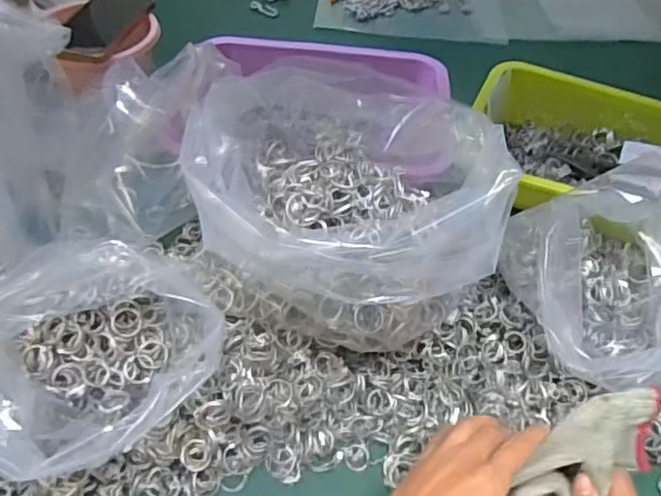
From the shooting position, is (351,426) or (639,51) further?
(639,51)

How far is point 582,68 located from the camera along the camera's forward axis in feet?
2.996

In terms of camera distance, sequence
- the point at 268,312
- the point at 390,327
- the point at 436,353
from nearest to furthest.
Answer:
the point at 390,327 < the point at 268,312 < the point at 436,353

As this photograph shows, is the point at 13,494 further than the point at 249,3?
No

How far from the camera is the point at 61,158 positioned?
59.9cm

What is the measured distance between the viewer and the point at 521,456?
368 mm

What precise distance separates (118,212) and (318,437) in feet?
0.857

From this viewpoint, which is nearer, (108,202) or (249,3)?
(108,202)

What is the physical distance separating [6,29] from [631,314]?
60.0 cm

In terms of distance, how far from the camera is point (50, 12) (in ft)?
2.507

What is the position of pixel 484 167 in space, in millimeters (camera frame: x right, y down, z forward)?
(96, -50, 377)

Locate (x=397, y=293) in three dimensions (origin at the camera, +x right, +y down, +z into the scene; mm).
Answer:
(45, 31, 406)

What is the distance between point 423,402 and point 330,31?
0.634 meters

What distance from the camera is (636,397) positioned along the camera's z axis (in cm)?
41.3

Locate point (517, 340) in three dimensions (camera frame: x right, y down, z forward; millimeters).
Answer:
(150, 74, 484)

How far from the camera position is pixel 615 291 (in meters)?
0.472

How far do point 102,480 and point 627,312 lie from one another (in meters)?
0.415

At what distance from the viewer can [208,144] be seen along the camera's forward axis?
0.365 m

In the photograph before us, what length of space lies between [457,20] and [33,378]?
0.815 m

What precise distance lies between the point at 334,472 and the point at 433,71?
0.465 metres

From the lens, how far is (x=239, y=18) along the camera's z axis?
0.901m

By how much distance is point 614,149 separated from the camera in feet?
2.280

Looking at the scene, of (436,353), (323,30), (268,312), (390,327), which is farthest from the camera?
(323,30)
